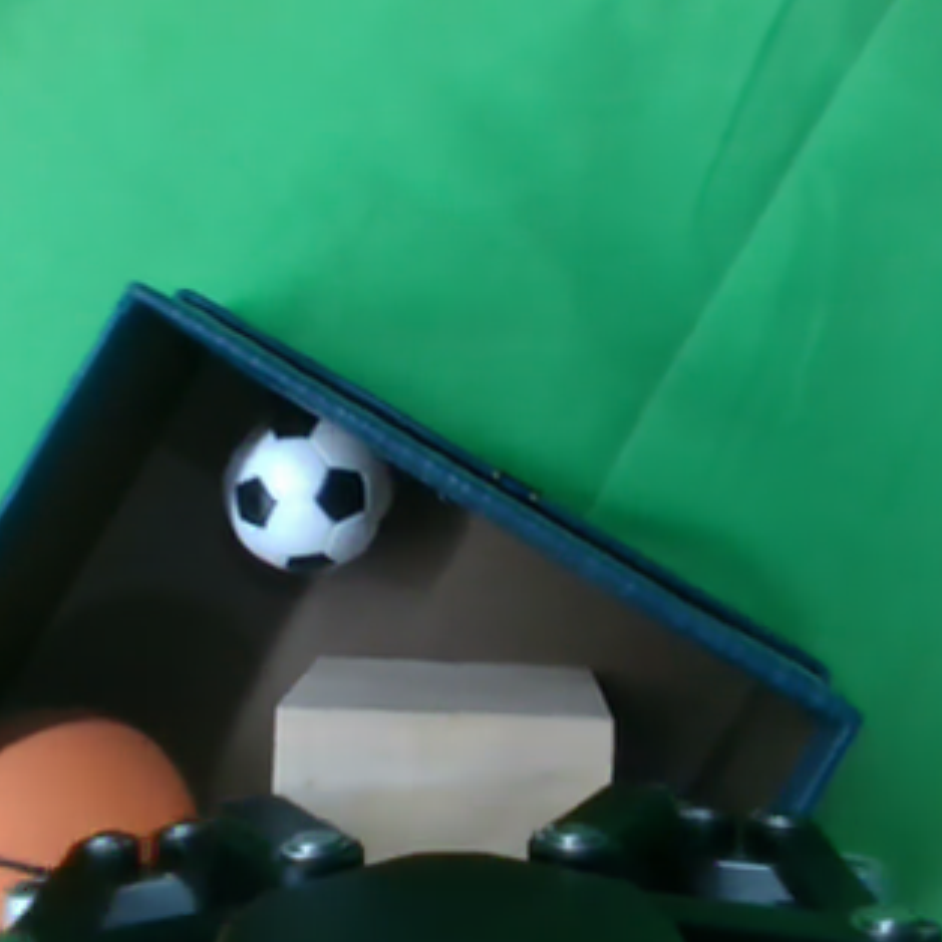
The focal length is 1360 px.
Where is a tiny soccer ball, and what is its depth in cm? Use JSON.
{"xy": [311, 486], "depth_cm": 26.6}
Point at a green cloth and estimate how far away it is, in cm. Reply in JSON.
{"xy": [859, 224], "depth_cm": 30.4}
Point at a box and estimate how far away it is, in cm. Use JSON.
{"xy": [115, 612], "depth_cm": 30.3}
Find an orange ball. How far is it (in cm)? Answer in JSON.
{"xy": [55, 777], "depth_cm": 25.4}
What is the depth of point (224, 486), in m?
0.275
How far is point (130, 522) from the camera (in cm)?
30.3
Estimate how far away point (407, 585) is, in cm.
30.1
